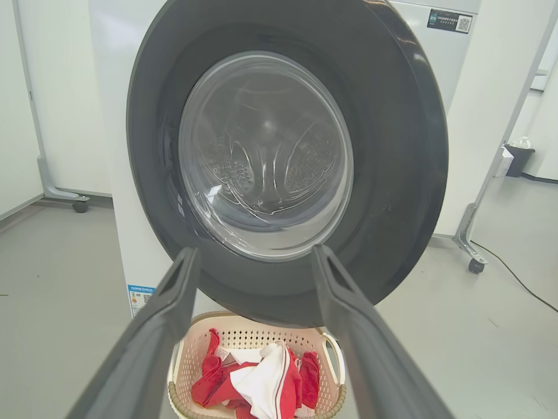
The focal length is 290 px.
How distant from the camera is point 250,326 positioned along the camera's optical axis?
549 millimetres

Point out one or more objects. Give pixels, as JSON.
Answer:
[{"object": "small dark bin", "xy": [518, 156]}, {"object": "cable", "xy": [535, 296]}]

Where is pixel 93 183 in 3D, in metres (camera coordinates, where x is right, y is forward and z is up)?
(-0.705, 1.015, 0.101)

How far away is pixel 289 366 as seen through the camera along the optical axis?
47.4 centimetres

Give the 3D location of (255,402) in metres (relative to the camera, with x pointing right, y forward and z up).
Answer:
(-0.035, 0.434, -0.293)

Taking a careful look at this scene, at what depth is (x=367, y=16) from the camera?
8.63 inches

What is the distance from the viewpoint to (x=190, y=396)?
49.1 cm

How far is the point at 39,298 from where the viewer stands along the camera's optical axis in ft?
2.029

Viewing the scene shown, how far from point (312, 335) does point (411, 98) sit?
0.441 meters

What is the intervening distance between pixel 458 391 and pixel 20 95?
5.024 ft

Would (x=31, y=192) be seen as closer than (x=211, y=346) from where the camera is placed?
No

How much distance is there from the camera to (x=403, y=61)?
0.722 feet

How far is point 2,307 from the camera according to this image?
1.860 ft

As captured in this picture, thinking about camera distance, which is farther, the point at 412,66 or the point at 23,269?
the point at 23,269

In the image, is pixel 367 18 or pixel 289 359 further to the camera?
pixel 289 359

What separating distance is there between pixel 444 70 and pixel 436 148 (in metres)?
0.226

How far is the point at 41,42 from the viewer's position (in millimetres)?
790

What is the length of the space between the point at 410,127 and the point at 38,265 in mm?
922
